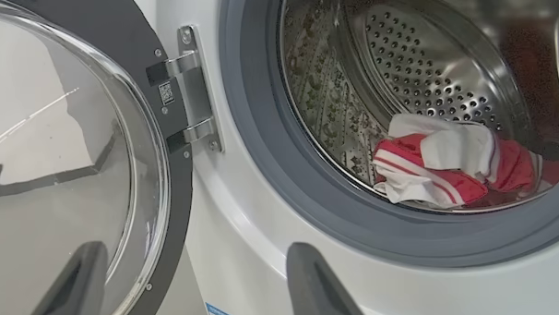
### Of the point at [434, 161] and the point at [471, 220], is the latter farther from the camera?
nope

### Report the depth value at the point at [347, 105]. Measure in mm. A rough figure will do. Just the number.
568

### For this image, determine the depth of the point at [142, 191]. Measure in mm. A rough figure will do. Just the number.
434

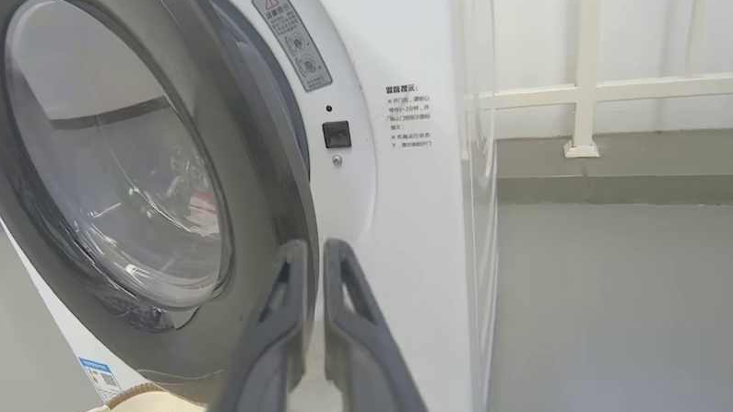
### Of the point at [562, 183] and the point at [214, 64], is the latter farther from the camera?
nope

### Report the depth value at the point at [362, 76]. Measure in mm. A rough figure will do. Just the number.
297

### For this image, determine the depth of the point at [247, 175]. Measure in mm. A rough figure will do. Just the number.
212

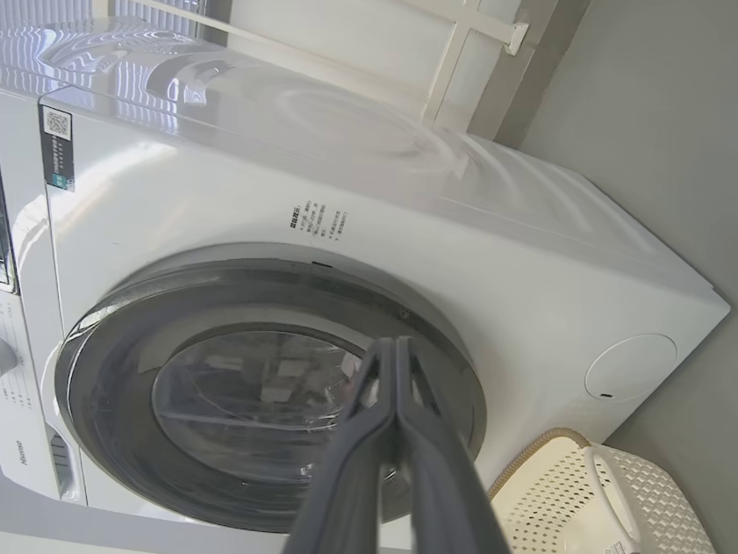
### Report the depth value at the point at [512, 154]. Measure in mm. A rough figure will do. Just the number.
647

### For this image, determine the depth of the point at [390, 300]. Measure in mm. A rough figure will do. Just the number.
356

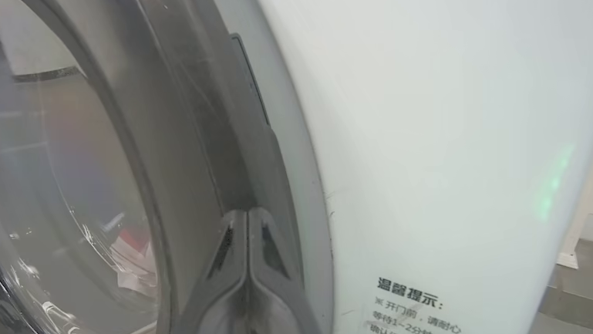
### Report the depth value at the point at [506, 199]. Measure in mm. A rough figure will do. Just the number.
96

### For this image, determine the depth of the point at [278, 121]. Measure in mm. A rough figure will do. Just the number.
102

